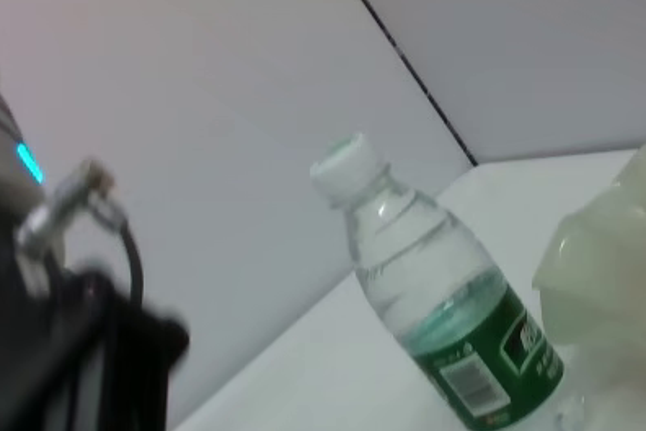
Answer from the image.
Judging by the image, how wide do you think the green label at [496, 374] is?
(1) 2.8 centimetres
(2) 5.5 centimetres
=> 2
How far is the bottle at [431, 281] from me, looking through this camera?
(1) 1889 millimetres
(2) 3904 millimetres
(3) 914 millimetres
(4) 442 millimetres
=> 4
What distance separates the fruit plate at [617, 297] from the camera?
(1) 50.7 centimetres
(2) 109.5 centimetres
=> 1
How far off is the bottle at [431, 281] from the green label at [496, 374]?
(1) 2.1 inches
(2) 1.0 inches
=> 1
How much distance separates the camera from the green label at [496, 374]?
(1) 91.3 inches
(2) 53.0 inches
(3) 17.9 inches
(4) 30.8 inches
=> 3
